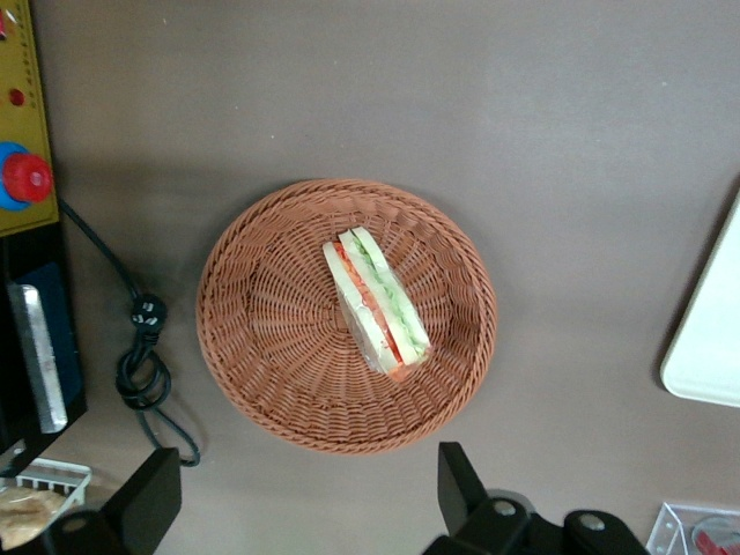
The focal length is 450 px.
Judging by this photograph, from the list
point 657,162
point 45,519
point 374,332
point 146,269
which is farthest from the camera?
point 45,519

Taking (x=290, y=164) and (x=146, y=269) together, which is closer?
(x=290, y=164)

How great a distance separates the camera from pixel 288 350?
49.7cm

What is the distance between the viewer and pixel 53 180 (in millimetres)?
458

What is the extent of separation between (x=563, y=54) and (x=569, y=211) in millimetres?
146

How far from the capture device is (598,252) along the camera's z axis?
0.467m

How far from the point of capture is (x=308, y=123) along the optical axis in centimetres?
43.4

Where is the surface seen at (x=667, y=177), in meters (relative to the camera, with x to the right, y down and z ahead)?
(0.292, -0.105, 0.441)

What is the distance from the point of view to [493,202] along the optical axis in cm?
45.3

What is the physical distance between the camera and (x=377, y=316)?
0.387m

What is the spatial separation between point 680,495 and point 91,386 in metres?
0.738

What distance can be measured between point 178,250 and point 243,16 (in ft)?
0.779

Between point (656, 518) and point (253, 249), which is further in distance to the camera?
point (656, 518)

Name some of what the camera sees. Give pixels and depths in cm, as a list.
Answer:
- tray (708, 347): 49.3 cm

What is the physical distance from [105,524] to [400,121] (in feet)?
1.311

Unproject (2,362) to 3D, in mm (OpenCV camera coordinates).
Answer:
(-329, 71, 397)

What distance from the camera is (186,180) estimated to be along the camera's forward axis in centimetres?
45.4

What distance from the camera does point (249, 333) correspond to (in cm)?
49.1
